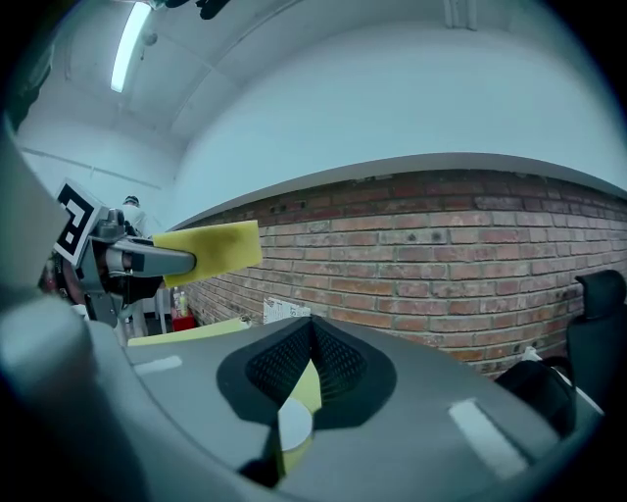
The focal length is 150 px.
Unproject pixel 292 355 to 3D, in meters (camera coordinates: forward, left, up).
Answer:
(0.077, 0.013, -0.064)

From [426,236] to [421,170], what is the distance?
0.23 meters

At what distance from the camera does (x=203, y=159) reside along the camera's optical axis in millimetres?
1153

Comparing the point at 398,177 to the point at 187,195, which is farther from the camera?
the point at 187,195

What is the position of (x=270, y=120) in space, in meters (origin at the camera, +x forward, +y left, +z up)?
(0.671, 0.251, 0.727)

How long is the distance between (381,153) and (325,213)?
12.36 inches

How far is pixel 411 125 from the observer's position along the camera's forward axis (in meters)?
0.35

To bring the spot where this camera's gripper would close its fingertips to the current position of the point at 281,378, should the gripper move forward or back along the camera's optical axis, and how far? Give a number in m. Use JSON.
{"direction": "back", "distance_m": 0.041}

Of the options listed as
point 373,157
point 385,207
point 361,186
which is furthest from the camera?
point 361,186

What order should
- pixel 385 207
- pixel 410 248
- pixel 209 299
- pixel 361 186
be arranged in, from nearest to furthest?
1. pixel 410 248
2. pixel 385 207
3. pixel 361 186
4. pixel 209 299

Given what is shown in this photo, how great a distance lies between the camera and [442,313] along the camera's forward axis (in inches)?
14.90

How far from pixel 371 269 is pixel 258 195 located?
0.63 m

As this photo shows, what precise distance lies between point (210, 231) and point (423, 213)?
59.4 centimetres

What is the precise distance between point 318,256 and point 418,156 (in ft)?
1.65

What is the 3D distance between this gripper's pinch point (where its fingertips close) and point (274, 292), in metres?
0.65

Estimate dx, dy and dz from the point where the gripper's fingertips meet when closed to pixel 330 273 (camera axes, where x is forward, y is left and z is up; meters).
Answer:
(0.474, -0.069, -0.047)

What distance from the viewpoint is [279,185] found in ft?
1.97

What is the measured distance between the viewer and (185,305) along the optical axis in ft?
3.42

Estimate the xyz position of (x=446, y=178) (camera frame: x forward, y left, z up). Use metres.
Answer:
(0.405, -0.478, 0.251)

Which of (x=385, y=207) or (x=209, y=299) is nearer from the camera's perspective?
(x=385, y=207)

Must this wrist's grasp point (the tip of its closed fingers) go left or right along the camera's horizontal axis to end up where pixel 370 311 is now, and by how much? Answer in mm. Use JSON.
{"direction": "right", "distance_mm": 208}

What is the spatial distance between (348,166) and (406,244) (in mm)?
330

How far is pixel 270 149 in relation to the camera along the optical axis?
63.1 centimetres

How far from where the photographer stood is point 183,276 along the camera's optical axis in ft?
0.52

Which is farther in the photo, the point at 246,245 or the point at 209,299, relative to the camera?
the point at 209,299

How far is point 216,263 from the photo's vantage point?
185mm

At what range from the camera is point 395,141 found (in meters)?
0.37
